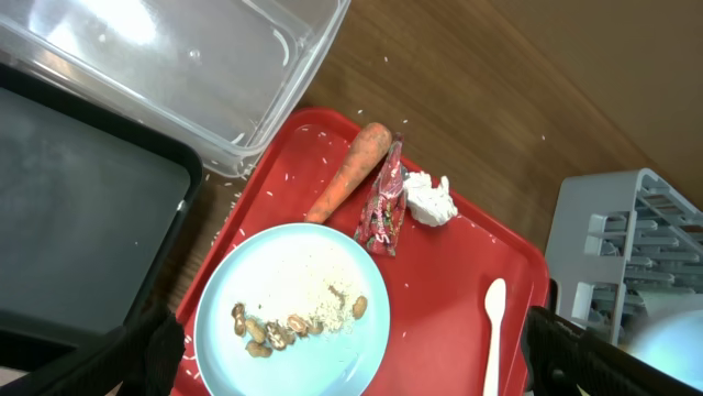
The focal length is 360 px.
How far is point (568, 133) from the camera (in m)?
0.565
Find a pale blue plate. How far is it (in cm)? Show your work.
Pixel: (327, 364)
Edge pixels: (198, 309), (389, 309)
Size in the image = 389 - 198 = 191 px
Real size ≈ 18.3 cm
Depth = focal length * real size / size in the image = 360 * 18.3 / 191 = 34.5 cm
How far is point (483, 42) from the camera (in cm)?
51.2
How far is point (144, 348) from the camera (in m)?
0.080
